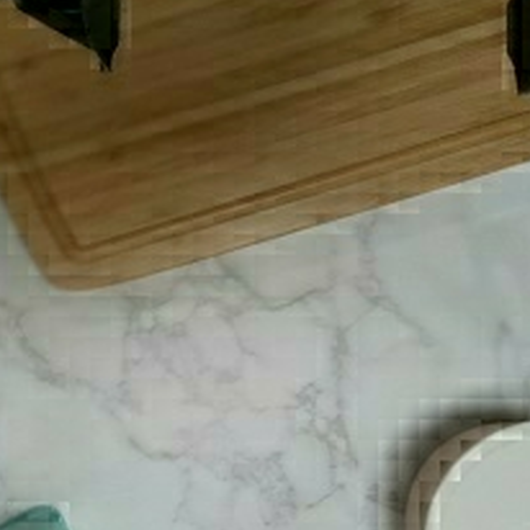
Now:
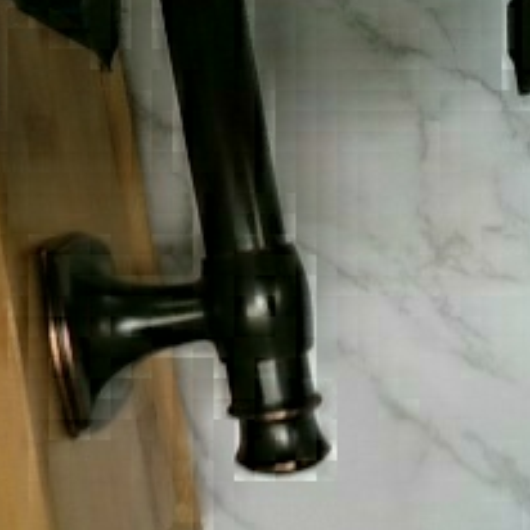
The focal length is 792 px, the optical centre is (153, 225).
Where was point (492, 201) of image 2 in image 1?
out of view
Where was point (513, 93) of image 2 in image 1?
out of view
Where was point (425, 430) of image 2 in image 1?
out of view
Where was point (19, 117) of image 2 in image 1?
out of view
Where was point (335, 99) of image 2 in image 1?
out of view
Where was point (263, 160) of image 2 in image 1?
out of view
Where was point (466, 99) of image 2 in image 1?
out of view
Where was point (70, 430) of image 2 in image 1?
out of view
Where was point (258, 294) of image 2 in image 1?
out of view
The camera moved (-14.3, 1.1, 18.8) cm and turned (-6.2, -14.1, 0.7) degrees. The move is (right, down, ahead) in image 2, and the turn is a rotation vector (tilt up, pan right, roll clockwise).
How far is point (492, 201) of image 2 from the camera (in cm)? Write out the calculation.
In image 1: out of view, so can't triangulate
Depth ≈ 26.9 cm
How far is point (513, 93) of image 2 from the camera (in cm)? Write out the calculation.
In image 1: out of view, so can't triangulate
Depth ≈ 26.6 cm
